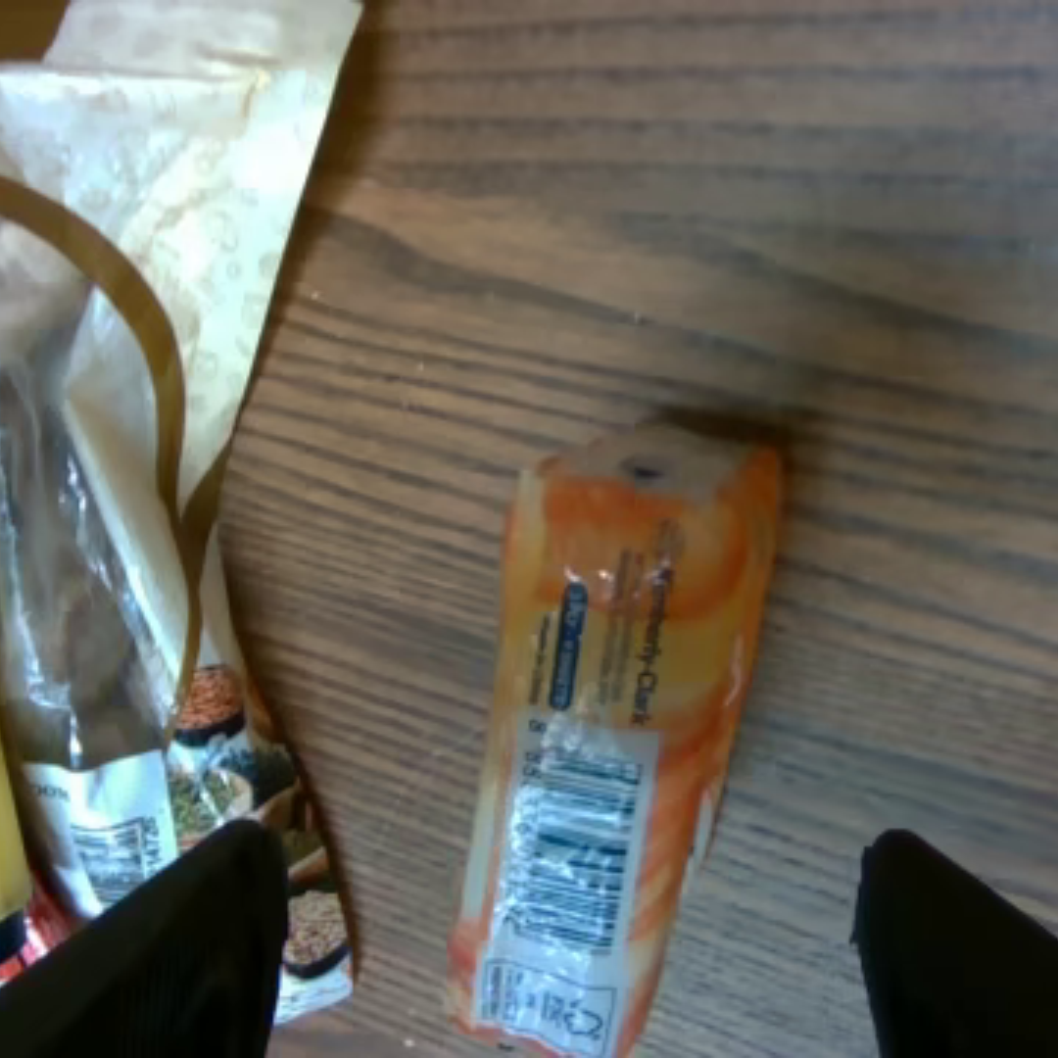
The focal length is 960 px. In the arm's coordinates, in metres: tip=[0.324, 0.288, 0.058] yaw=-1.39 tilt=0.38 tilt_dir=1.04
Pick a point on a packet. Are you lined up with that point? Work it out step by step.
Packet: pixel (642, 515)
Spot straight below the gripper: (610, 818)
Gap right in the picture ≈ 0.003 m
Gap up in the picture ≈ 0.034 m
Picture right, in the arm's axes = (cos(yaw), sin(yaw)) = (cos(-1.39), sin(-1.39)) = (0.180, -0.984)
Picture up, in the arm's axes = (-sin(yaw), cos(yaw)) = (0.984, 0.180)
Move = gap right × picture right + gap up × picture up = 0.003 × (0.180, -0.984) + 0.034 × (0.984, 0.180) = (0.034, 0.003) m
New position = tip + move = (0.324, 0.288) + (0.034, 0.003) = (0.358, 0.291) m
Length of the move = √(0.034² + 0.003²) = 0.034 m
Lined up (within 0.02 m)? 0.034 ≥ 0.02, so no
